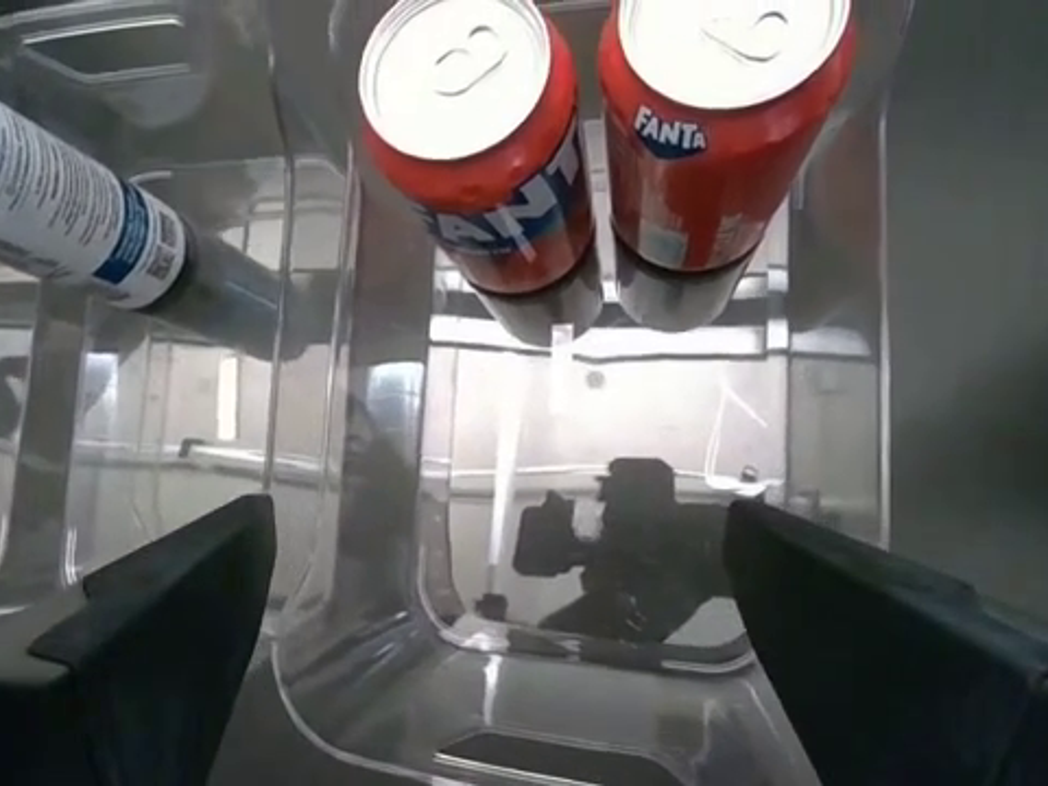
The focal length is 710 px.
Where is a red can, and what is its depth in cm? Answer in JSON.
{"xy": [468, 79], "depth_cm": 19.6}
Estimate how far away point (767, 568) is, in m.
0.09
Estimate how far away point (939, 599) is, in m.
0.07
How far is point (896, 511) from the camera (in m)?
0.26
